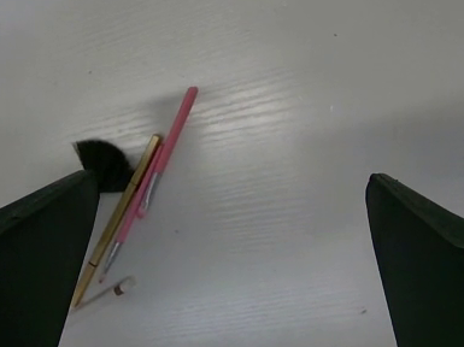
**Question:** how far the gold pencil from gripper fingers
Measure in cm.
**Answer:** approximately 22.8 cm

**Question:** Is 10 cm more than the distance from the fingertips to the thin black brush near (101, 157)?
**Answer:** no

